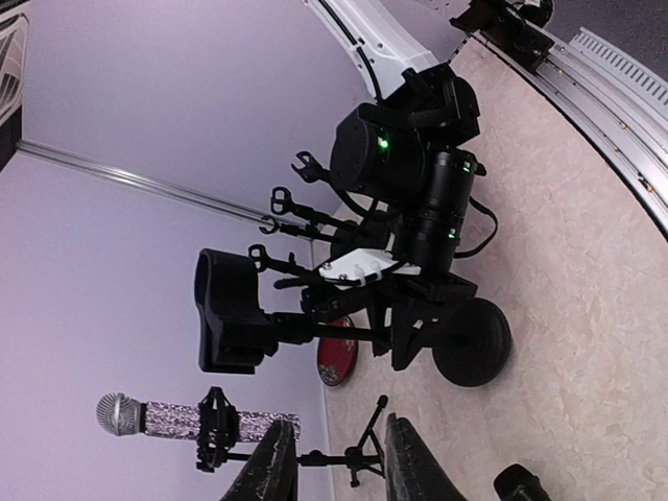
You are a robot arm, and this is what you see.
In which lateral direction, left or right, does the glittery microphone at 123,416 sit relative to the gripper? left
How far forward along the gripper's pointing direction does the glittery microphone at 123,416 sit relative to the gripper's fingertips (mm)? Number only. 150
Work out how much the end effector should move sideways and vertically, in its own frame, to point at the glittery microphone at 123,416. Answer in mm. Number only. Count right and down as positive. (-226, 213)
